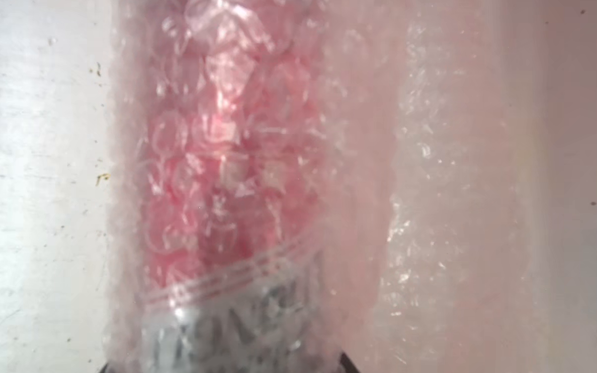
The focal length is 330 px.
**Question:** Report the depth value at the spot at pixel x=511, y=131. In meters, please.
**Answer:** 0.19 m

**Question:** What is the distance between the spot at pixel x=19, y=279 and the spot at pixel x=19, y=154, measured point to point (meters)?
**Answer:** 0.04 m

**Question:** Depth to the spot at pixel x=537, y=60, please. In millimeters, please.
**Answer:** 205 mm

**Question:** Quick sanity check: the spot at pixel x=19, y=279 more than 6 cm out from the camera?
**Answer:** yep

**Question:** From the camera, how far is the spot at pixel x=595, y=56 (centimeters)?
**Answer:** 23 cm

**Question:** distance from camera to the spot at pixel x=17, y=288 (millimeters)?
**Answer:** 93 mm

